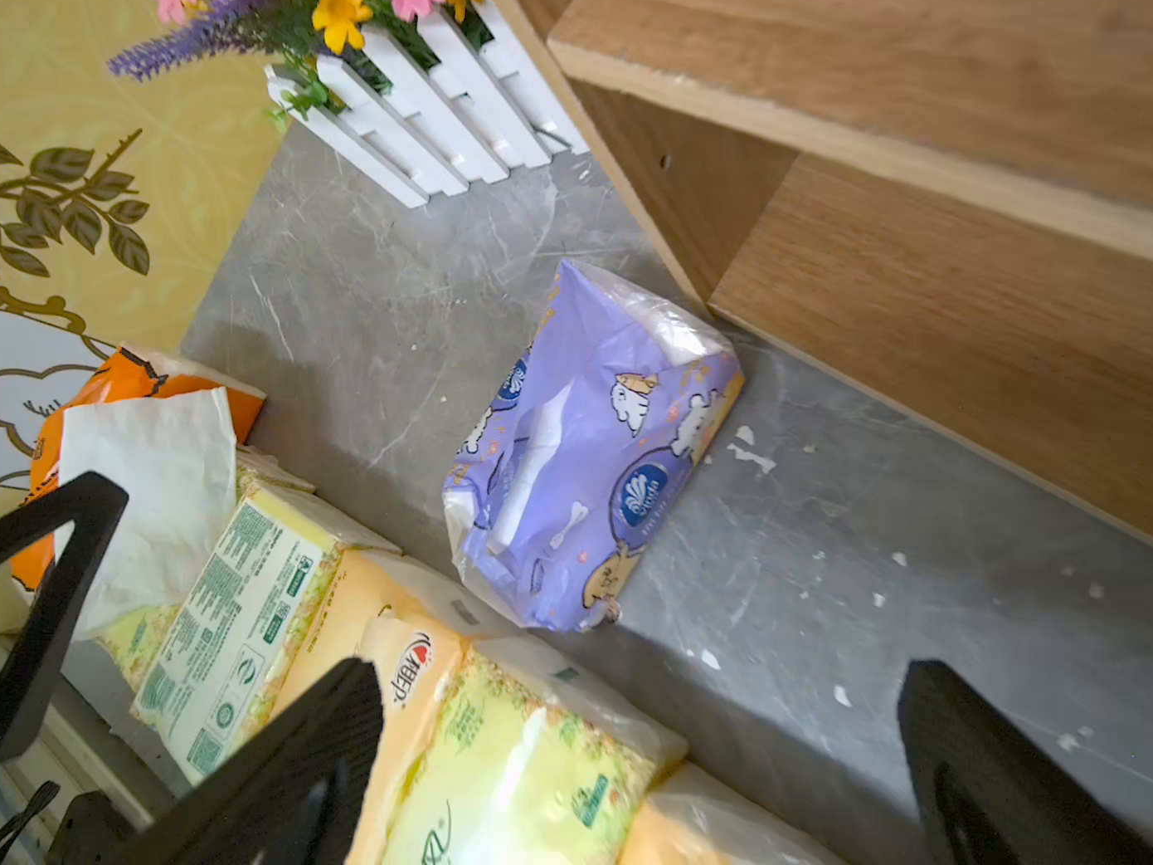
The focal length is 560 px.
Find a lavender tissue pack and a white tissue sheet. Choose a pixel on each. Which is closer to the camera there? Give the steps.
Lavender tissue pack: pixel (582, 452), depth ≈ 26.1 cm
White tissue sheet: pixel (162, 444), depth ≈ 32.9 cm
Compare the depths: 26.1 < 32.9
Answer: lavender tissue pack
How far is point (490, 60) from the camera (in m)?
0.32
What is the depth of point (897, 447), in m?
0.24
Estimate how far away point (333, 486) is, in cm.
37.2
